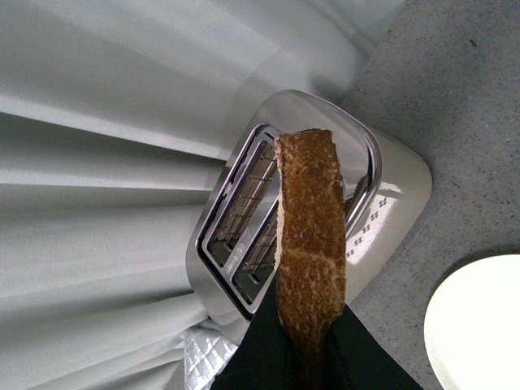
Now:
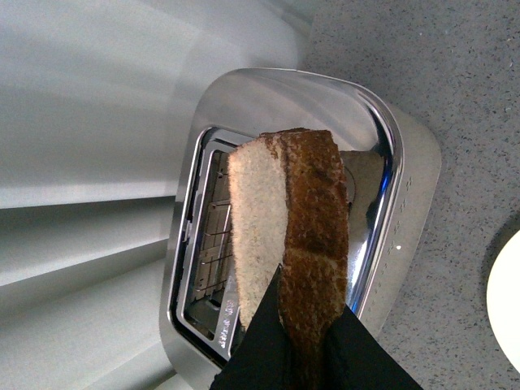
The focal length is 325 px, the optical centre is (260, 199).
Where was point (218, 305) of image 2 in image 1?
[231, 248]
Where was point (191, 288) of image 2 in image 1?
[216, 230]
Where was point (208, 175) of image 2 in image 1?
[253, 154]
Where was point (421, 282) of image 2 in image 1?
[387, 283]
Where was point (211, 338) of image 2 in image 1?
[221, 266]
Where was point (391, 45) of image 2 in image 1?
[425, 94]
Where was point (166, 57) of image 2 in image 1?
[249, 58]
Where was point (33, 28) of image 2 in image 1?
[168, 24]
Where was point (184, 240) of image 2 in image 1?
[222, 195]
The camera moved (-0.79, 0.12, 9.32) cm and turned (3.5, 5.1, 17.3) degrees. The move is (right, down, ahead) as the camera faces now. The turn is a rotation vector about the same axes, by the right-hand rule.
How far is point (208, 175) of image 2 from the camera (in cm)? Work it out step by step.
Match in image 1: (253, 154)
Lens distortion: small
Corrected for the turn = (253, 154) rotated by (-3.5, -5.1, -17.3) degrees = (214, 182)
Shift in y = 182 − 175 = 7 px, too small to triangulate
Depth by eye ≈ 22.9 cm
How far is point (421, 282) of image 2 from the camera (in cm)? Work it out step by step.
Match in image 1: (387, 283)
Lens distortion: small
Corrected for the turn = (387, 283) rotated by (-3.5, -5.1, -17.3) degrees = (378, 264)
Shift in x = 378 − 421 = -43 px
Pixels from centre = 378 − 260 = 118 px
Depth = (focal length × move right − pixels from centre × move ahead) ÷ shift = (325 × (-0.79) − 118 × 9.32) ÷ (-43) = (-256.75 − 1099.76) ÷ (-43) = -1356.51 ÷ (-43) = 31.5 cm
